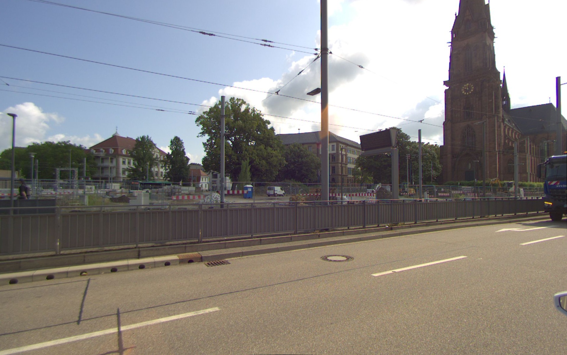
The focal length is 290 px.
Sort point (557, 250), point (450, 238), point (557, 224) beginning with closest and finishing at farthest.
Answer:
point (557, 250), point (450, 238), point (557, 224)

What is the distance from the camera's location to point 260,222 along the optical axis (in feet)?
26.8

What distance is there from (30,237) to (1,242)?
416 millimetres

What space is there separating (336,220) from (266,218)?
2.59 m

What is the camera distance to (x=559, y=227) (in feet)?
37.0

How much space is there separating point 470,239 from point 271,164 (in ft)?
215

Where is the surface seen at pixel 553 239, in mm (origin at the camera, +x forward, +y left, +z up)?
(8659, -7975, -1718)

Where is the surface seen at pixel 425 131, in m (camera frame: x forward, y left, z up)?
(29.36, -14.08, 4.70)

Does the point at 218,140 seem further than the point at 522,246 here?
Yes

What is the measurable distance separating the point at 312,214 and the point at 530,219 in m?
12.7

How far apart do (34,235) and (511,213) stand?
783 inches

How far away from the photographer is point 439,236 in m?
9.30

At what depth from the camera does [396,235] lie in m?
10.1

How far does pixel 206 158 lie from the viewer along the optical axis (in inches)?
2582

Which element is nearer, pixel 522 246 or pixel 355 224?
pixel 522 246

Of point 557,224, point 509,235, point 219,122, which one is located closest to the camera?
point 509,235

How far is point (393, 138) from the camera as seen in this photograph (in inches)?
495

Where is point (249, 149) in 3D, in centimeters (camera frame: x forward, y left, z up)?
(6217, 771, 622)

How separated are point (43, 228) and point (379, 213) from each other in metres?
9.60

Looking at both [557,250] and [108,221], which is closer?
[108,221]

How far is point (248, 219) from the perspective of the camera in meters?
8.01

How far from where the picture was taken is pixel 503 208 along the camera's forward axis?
15.5 meters

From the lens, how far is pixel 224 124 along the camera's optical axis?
222ft
